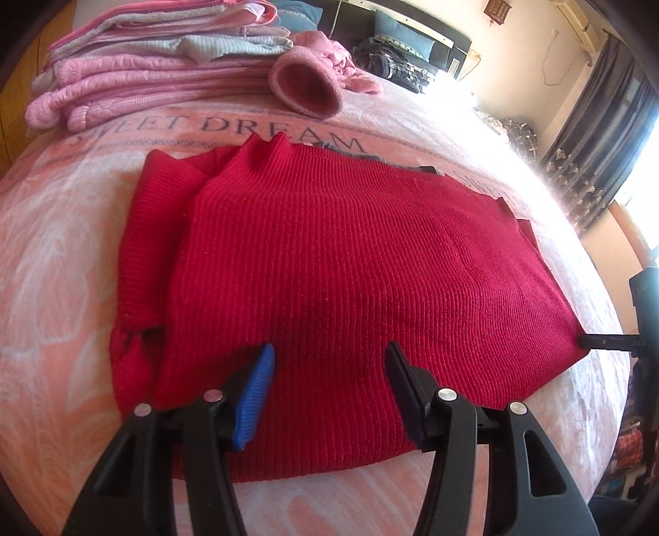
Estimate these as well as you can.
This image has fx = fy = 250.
1. Give me the depth of the pink cuff at pixel <307, 89>.
283 mm
2. Please give distance of the red sweater at pixel <350, 263> from the pink cuff at pixel <307, 89>.
298 mm
3. Give me the range from the camera to the red sweater at pixel <350, 263>.
148 mm
4. Please give distance of the spot at <517, 267> from the spot at <193, 256>.
288 mm
5. Which sits further from the lens, the spot at <166, 358> or the spot at <315, 189>?
the spot at <315, 189>
6. Given 70 mm, is the spot at <193, 256> nearer the camera than that?
nope
7. Tell me how far into the scene the spot at <517, 267> sits, measured from the camera.
216 mm
8. Would the spot at <512, 343> be farther from the viewpoint than the spot at <364, 135>?
nope
